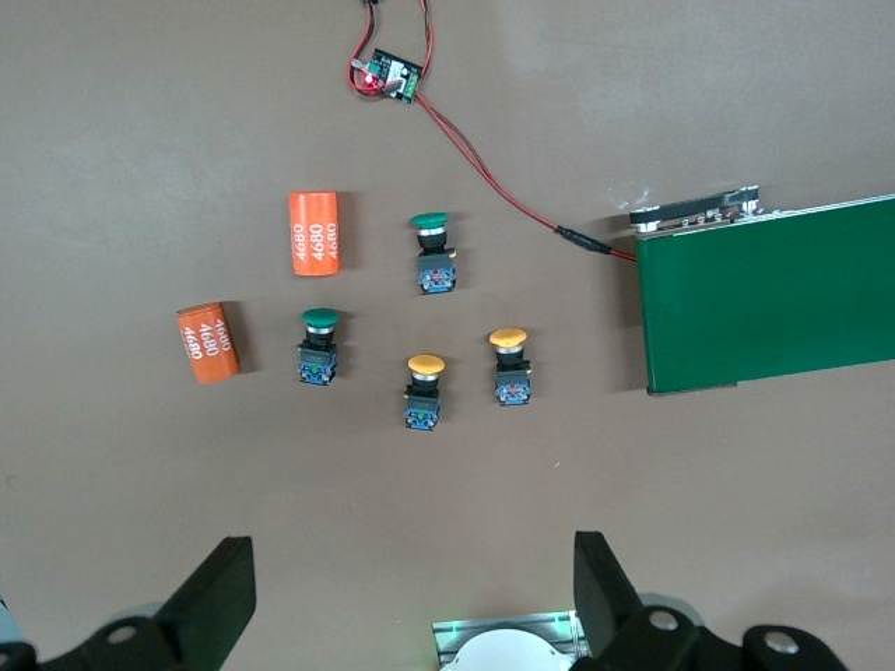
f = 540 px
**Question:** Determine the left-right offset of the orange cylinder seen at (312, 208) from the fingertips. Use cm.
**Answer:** 12.5 centimetres left to line up with the orange cylinder seen at (312, 208).

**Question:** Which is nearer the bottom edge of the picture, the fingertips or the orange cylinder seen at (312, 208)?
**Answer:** The fingertips are nearer the bottom of the picture than the orange cylinder seen at (312, 208).

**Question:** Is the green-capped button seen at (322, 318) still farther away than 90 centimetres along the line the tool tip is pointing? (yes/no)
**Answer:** no

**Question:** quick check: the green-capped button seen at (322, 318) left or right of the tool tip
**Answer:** Left!

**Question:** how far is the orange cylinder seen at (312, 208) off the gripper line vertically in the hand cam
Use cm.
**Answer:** Move 15.8 centimetres up.

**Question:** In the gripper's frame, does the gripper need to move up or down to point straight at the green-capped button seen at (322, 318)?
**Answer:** In the gripper's own frame, the vertical direction toward the green-capped button seen at (322, 318) is up.

